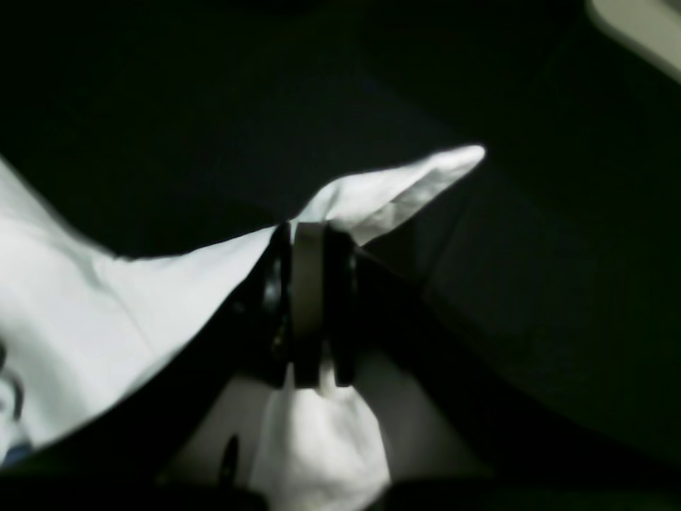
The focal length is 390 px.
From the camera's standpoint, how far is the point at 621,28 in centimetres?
30.8

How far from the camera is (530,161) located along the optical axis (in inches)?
10.34

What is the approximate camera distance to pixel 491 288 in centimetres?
23.0

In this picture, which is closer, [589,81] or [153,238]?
[153,238]

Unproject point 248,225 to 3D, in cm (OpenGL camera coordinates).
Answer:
(-5.3, 1.7, -21.8)

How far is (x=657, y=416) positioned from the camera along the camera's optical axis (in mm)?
221

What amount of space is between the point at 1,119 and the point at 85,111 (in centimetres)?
4.6

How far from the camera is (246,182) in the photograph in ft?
0.744

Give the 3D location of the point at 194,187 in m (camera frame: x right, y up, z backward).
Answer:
(-0.085, 0.040, -0.220)

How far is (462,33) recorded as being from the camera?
11.37 inches

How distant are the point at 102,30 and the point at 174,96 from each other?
0.232ft

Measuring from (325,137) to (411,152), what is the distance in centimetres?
5.6

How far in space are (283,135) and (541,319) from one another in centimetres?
18.8

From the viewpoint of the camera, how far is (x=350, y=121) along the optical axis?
0.824ft

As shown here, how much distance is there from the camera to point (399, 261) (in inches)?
8.92

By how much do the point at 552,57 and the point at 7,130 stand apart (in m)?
0.365

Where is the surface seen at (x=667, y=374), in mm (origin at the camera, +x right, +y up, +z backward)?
(186, -68, -230)

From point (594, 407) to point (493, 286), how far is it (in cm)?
8.2

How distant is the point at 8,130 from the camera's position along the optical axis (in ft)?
0.698
